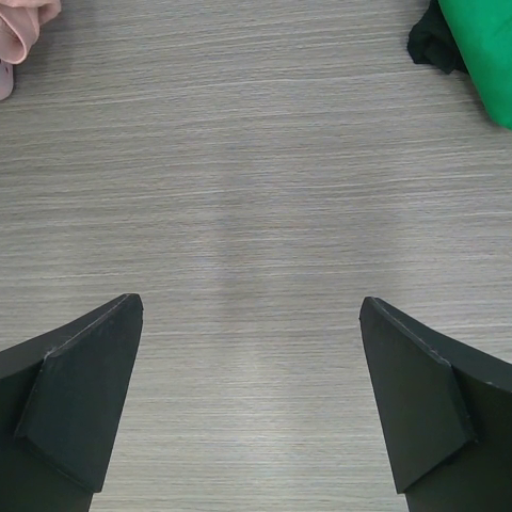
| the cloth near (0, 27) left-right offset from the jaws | Left 18.3cm |
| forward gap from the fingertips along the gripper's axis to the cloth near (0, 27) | 23.5cm |
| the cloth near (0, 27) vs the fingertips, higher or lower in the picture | Higher |
